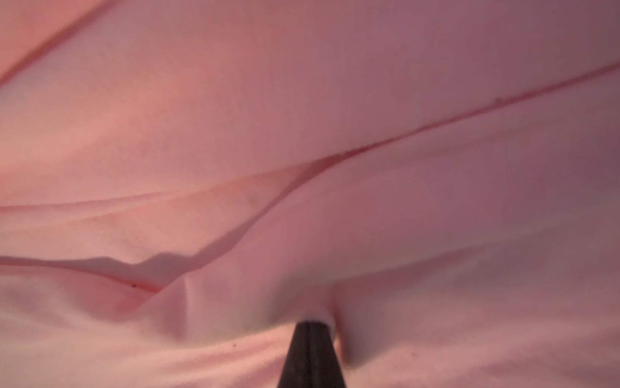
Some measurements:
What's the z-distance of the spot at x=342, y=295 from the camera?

3.3 inches.

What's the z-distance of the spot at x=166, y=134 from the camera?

2.8 inches.

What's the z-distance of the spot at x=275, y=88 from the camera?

2.5 inches.

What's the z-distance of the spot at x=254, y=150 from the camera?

2.8 inches.

